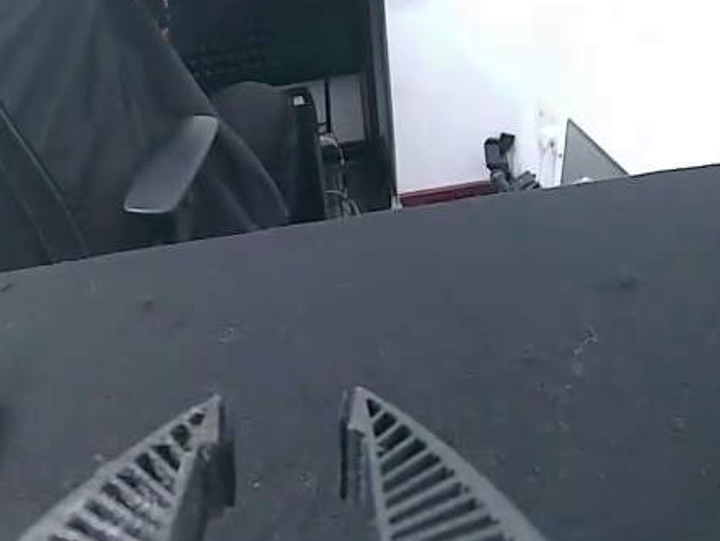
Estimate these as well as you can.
more remote of pixel <88, 165> and pixel <43, 427>:
pixel <88, 165>
larger camera distance pixel <440, 113> or pixel <414, 326>:
pixel <440, 113>
pixel <290, 377> depth:
33.2 cm
